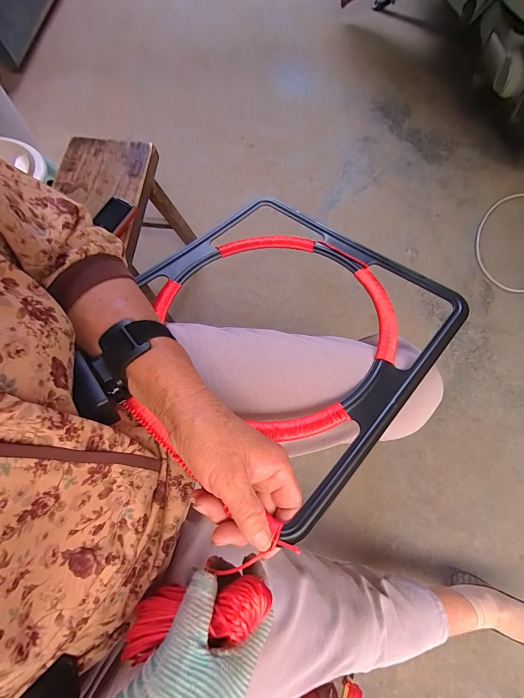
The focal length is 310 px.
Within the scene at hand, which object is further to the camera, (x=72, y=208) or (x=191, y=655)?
(x=72, y=208)

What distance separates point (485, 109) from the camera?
3.617ft

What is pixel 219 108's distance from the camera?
1302mm

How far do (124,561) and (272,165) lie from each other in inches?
48.37

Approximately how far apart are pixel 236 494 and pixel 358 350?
0.192 m

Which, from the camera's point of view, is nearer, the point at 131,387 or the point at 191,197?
the point at 131,387

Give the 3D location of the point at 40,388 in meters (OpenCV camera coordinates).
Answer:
(-0.141, 0.026, 0.214)

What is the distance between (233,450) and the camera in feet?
0.739

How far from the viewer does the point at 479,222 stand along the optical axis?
38.92 inches

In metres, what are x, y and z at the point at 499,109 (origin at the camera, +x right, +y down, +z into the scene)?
(0.816, -0.813, 1.047)

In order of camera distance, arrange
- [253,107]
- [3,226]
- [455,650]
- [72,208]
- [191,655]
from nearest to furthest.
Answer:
[191,655], [3,226], [72,208], [455,650], [253,107]

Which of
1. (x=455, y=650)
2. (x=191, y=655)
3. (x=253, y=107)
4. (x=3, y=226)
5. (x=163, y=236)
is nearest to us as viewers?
(x=191, y=655)

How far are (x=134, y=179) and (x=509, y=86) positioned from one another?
46.57 inches

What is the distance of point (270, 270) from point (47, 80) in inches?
46.48

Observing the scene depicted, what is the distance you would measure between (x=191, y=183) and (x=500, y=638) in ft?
4.768

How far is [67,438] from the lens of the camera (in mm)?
213

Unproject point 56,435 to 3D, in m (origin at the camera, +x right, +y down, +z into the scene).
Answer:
(-0.128, 0.055, 0.207)

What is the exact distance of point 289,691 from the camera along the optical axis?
326 mm

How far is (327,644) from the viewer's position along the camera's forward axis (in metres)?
0.347

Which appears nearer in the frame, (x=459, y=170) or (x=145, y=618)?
(x=145, y=618)

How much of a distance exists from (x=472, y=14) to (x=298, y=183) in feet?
2.680

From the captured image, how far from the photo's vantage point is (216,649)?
22.5 centimetres

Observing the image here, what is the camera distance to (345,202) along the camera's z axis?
1.062m
